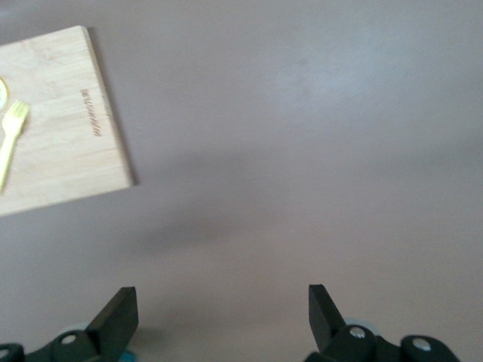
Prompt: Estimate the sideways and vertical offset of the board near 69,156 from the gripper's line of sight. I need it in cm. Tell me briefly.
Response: 24.3 centimeters left and 6.7 centimeters up, roughly.

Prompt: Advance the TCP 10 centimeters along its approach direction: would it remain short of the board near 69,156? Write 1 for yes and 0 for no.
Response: 1

